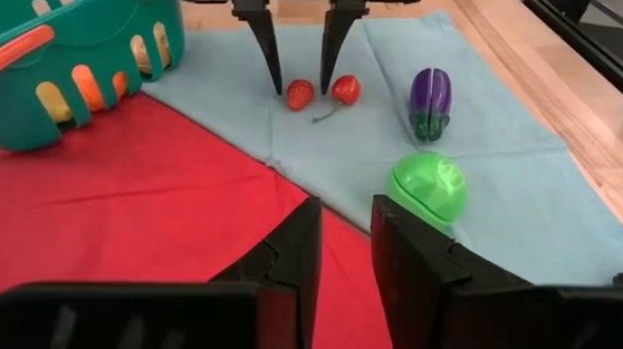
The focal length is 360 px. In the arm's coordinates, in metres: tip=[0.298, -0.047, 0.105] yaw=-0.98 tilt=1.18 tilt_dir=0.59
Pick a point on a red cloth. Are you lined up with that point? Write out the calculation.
Red cloth: at (142, 203)
Going straight down, the gripper lands at: (333, 340)
Error right in the picture ≈ -0.125 m
Error up in the picture ≈ 0.086 m
Picture right, in the arm's axes = (cos(yaw), sin(yaw)) = (cos(-0.98), sin(-0.98)) = (0.557, -0.830)
Picture up, in the arm's axes = (-sin(yaw), cos(yaw)) = (0.830, 0.557)
Move = error right × picture right + error up × picture up = -0.125 × (0.557, -0.830) + 0.086 × (0.830, 0.557) = (0.002, 0.152) m
Target = tip + move = (0.298, -0.047) + (0.002, 0.152) = (0.300, 0.105) m
Distance to move = √(0.002² + 0.152²) = 0.152 m
Lined up (within 0.02 m)? 0.152 ≥ 0.02, so no
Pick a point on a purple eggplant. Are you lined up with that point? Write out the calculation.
Purple eggplant: at (429, 116)
Going straight down, the gripper lands at: (333, 340)
Error right in the picture ≈ 0.079 m
Error up in the picture ≈ 0.155 m
Picture right, in the arm's axes = (cos(yaw), sin(yaw)) = (cos(-0.98), sin(-0.98)) = (0.557, -0.830)
Picture up, in the arm's axes = (-sin(yaw), cos(yaw)) = (0.830, 0.557)
Move = error right × picture right + error up × picture up = 0.079 × (0.557, -0.830) + 0.155 × (0.830, 0.557) = (0.173, 0.021) m
Target = tip + move = (0.298, -0.047) + (0.173, 0.021) = (0.471, -0.026) m
Distance to move = √(0.173² + 0.021²) = 0.174 m
Lined up (within 0.02 m)? 0.174 ≥ 0.02, so no
